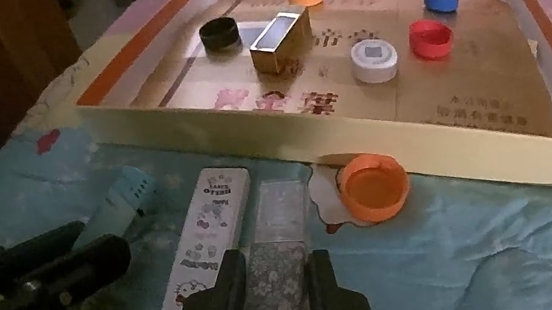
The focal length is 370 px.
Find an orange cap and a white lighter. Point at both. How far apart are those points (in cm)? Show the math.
Orange cap: pixel (374, 187), depth ~ 16.2 cm
White lighter: pixel (204, 240), depth ~ 15.7 cm
Offset across the image ~ 7.8 cm
Depth offset = 16.2 - 15.7 = 0.5 cm
Total distance = sqrt(offset across the image**2 + depth offset**2) = sqrt(7.8**2 + 0.5**2) = 7.8 cm
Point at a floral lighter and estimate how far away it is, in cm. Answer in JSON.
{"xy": [277, 289], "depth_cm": 11.7}
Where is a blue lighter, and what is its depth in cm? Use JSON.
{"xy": [129, 195], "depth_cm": 15.8}
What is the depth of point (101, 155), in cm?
21.8
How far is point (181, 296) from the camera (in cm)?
14.1
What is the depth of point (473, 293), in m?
0.129
